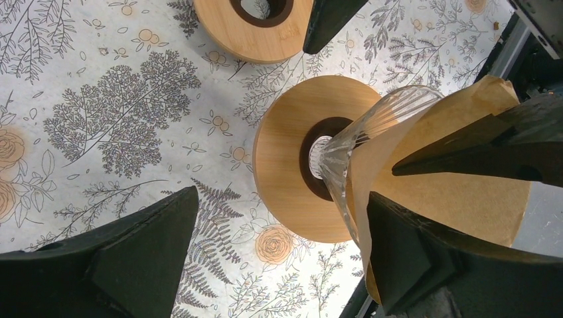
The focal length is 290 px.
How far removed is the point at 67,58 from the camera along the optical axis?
0.23 m

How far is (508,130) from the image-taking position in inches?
4.05

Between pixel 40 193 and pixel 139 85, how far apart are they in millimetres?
118

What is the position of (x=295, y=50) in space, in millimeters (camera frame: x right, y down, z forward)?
(12, -104, 266)

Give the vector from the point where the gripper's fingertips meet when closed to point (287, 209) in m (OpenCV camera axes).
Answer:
(0.005, 0.013, 0.043)

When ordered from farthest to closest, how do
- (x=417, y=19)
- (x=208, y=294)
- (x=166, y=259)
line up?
(x=417, y=19)
(x=208, y=294)
(x=166, y=259)

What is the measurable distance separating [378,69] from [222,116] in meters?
0.19

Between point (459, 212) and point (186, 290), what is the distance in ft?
0.77

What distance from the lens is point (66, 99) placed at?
230 mm

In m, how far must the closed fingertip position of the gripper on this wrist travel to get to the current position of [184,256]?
0.05

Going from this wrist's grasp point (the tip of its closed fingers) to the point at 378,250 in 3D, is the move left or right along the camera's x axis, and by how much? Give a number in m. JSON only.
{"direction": "right", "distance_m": 0.044}

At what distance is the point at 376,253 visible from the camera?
0.414ft

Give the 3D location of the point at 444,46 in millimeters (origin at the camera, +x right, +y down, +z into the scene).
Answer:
(205, -146, 358)

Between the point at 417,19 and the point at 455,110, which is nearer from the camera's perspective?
the point at 455,110

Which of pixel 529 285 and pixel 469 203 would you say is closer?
pixel 529 285

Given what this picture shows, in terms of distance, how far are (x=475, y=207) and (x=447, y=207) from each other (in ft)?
0.04

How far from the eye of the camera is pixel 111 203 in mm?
242

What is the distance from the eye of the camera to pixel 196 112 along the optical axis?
26.3cm

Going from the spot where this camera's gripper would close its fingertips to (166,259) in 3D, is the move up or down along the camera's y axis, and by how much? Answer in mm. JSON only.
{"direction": "down", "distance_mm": 19}

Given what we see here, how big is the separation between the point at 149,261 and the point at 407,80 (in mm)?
338

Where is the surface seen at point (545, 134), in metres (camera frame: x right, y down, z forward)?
(0.081, -0.009, 0.087)

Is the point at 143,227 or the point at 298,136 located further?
the point at 298,136

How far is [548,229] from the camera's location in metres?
0.43

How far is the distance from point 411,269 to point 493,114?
0.280ft

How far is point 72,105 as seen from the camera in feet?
0.76

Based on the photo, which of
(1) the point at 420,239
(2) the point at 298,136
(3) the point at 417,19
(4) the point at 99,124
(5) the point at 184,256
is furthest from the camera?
(3) the point at 417,19

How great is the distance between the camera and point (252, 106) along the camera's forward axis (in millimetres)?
280
